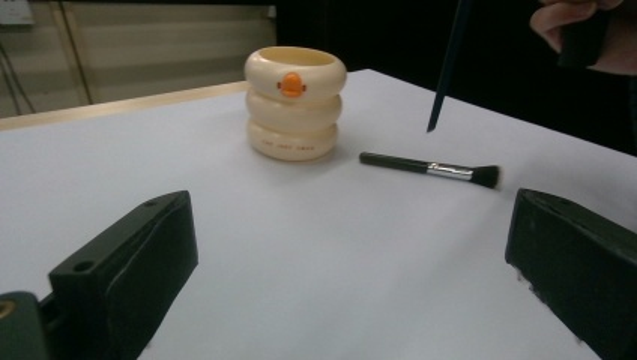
Need depth of the holder at x=296, y=102 from the camera.
Options: 30.7 cm | 47.9 cm

30.7 cm

Need depth of point x=101, y=113 from the camera.
Options: 69.0 cm | 44.5 cm

44.5 cm

Need depth of point x=71, y=38 from the camera.
Options: 121.3 cm | 510.5 cm | 248.8 cm | 1047.3 cm

121.3 cm

Need depth of point x=172, y=72 from the camera.
Options: 297.0 cm | 154.4 cm

154.4 cm

